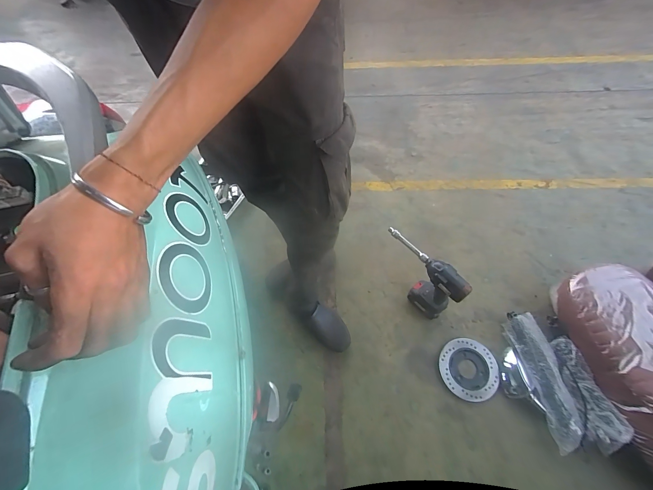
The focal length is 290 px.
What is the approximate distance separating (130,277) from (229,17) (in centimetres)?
21.2

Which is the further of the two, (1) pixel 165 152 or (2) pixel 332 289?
(2) pixel 332 289

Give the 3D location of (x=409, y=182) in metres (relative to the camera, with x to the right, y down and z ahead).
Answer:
(0.347, -0.261, 1.227)

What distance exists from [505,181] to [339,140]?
3.395 ft

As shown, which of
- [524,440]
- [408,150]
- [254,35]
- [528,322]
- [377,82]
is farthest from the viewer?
[377,82]

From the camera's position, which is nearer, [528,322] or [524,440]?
[524,440]

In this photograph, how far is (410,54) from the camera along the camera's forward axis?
1774 millimetres

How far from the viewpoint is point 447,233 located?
1112mm

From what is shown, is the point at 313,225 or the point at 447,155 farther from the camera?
the point at 447,155

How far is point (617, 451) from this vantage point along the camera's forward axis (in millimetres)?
780

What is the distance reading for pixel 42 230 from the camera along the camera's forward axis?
0.20m

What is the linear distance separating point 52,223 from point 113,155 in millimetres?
63

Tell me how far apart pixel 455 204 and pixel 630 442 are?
82.6 cm

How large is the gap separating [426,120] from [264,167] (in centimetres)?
107.7

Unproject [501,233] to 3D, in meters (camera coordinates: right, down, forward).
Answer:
(0.659, -0.043, 1.109)

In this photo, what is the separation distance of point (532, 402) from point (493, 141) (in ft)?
3.55

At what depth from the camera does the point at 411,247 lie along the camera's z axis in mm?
836

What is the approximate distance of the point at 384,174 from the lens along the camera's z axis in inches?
49.20

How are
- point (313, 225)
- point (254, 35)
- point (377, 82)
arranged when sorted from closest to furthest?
point (254, 35)
point (313, 225)
point (377, 82)

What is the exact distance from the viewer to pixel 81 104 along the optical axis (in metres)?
0.27

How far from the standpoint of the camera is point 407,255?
42.21 inches

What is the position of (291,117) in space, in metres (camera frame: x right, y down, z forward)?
(-0.054, -0.197, 0.454)

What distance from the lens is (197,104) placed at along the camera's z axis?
239mm
